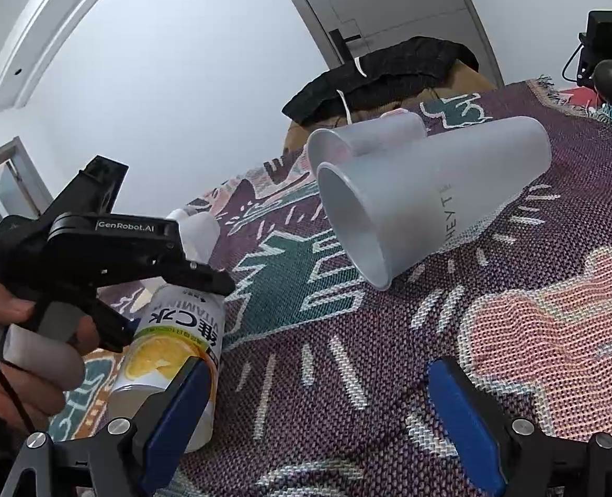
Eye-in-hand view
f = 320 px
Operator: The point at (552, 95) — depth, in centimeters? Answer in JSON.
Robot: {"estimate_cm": 35.0}
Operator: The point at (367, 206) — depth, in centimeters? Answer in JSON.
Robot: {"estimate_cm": 15.4}
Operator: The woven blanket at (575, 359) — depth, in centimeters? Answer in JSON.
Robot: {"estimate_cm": 9.4}
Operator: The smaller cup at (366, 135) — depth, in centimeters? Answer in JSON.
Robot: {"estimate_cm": 32.5}
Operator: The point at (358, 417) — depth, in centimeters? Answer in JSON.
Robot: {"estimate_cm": 13.1}
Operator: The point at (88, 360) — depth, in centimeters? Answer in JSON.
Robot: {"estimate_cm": 34.4}
